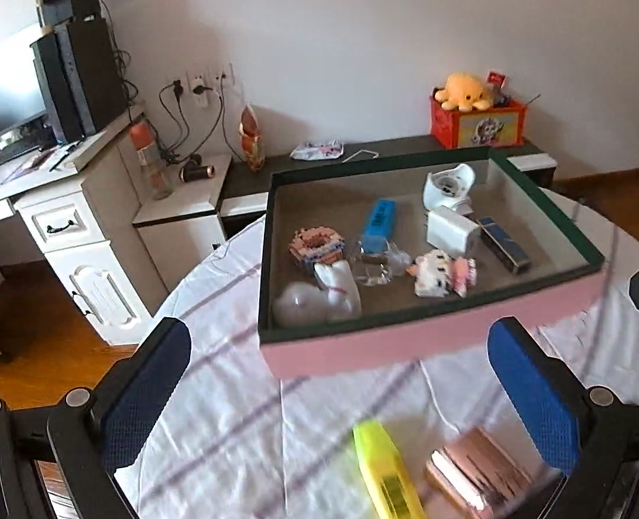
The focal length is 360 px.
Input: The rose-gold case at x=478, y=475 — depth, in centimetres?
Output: 15.8cm
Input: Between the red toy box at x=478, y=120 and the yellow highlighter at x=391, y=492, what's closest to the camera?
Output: the yellow highlighter
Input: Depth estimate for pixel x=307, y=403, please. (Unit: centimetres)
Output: 25.0cm
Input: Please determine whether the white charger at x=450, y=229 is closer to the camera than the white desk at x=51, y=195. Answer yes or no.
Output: yes
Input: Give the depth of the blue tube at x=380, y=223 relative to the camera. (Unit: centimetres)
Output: 37.2cm
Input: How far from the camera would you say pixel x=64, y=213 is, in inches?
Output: 32.7in
